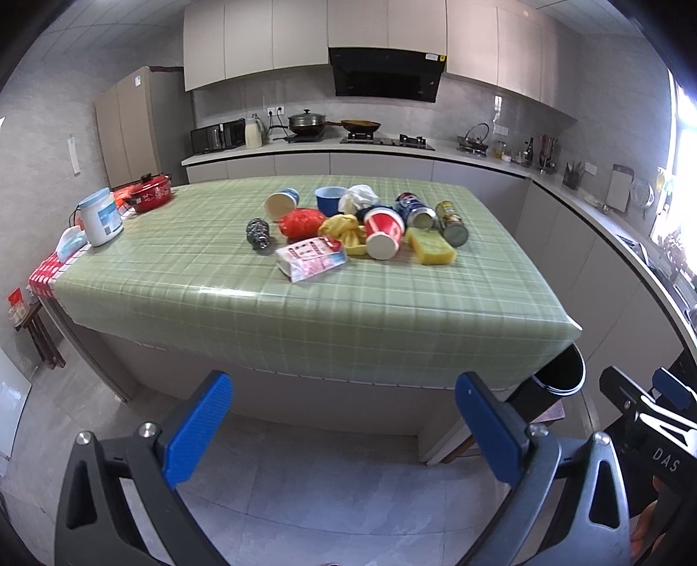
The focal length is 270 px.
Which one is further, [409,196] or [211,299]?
[409,196]

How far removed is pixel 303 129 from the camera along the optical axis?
182.1 cm

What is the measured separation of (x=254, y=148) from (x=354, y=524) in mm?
2397

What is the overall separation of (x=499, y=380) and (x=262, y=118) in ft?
8.667

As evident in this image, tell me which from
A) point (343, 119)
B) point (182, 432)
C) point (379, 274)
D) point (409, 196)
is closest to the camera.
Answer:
point (182, 432)

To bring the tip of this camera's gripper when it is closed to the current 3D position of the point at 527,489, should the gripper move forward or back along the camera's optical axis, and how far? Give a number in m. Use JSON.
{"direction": "back", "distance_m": 0.085}

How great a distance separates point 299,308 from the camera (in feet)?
1.201

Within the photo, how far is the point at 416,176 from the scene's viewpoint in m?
1.769

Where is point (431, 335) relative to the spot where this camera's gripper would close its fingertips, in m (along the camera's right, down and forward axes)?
(0.126, 0.019, 0.219)

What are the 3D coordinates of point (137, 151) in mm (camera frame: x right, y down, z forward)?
(-1715, -1238, 1518)

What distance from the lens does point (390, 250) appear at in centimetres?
43.1

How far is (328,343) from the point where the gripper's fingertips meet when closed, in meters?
0.244

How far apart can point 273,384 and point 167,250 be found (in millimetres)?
543

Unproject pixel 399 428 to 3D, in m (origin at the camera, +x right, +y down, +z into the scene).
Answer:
(0.240, 0.530, 0.964)

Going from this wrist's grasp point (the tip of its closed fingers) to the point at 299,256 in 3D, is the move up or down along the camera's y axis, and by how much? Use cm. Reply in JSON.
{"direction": "up", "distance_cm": 9.7}

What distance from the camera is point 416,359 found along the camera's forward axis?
1.223ft

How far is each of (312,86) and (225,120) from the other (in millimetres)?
918

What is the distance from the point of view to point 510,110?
161.7 centimetres

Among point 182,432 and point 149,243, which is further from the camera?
point 149,243

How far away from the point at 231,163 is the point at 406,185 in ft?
5.528

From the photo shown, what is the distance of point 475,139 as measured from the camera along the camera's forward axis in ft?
5.845

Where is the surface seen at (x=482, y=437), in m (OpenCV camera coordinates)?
(0.058, 0.058, 0.087)

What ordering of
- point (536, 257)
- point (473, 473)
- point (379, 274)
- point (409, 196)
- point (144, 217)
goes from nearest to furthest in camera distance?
1. point (379, 274)
2. point (409, 196)
3. point (144, 217)
4. point (473, 473)
5. point (536, 257)

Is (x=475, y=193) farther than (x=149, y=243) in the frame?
Yes

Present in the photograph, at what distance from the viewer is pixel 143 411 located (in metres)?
1.024

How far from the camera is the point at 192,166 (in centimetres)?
186.3

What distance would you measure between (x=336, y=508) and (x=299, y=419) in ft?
1.337
